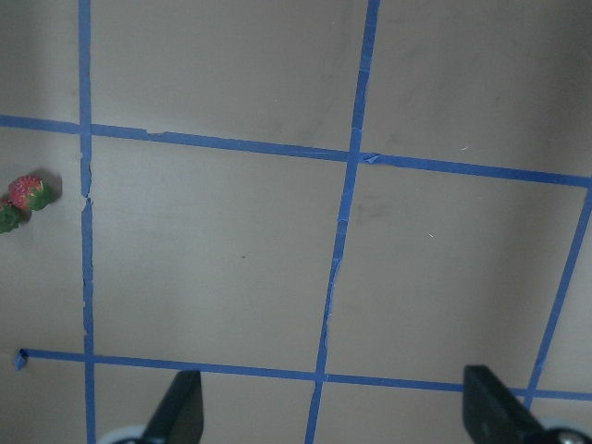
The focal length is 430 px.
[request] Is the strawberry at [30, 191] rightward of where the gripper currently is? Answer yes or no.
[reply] No
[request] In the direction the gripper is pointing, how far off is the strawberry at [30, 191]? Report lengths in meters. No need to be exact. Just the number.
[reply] 0.22
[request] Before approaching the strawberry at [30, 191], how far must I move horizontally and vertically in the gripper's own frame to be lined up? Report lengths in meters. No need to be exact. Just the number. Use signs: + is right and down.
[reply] [-0.25, -0.06]
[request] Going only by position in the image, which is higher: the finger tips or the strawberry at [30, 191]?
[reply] The strawberry at [30, 191]
